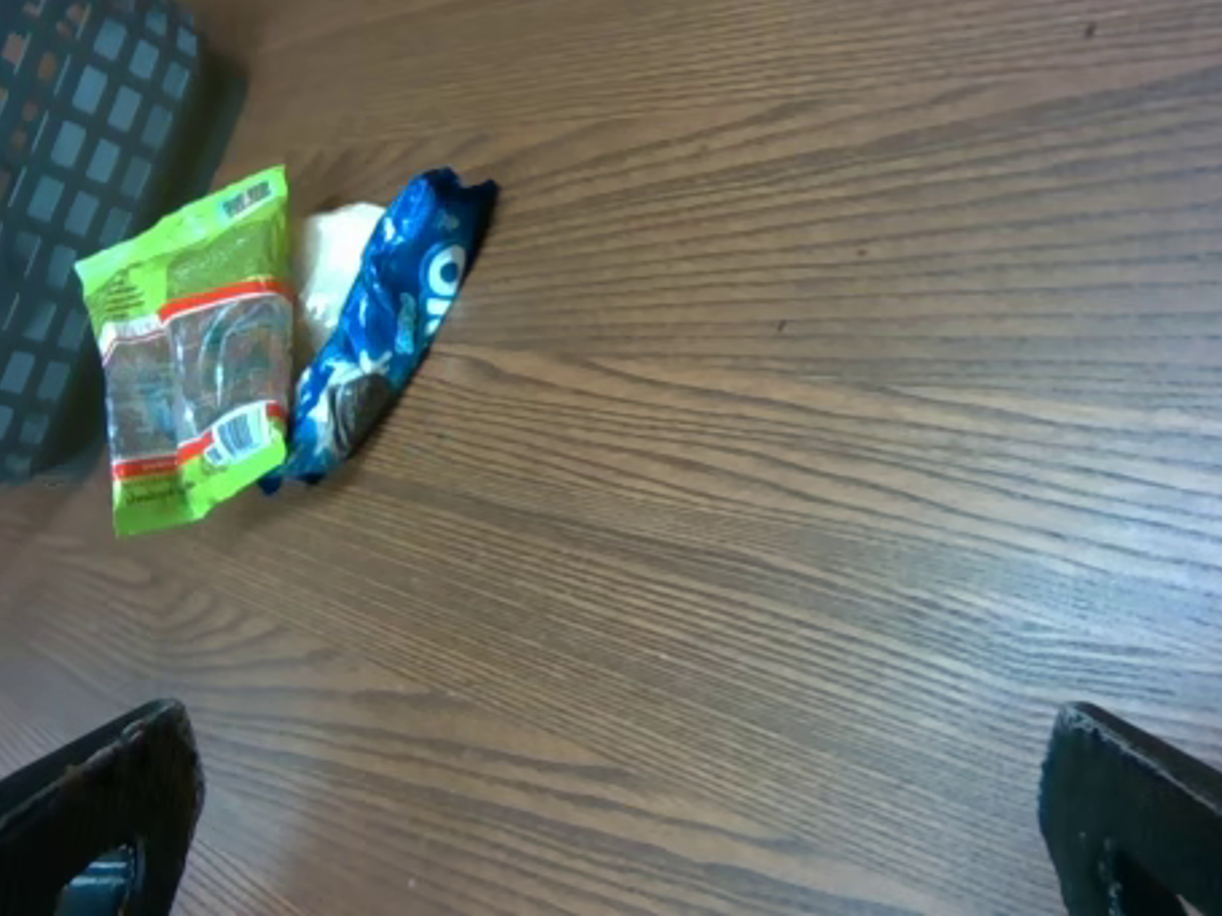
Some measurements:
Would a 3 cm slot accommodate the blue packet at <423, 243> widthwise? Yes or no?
no
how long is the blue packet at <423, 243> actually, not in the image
roughly 17.1 cm
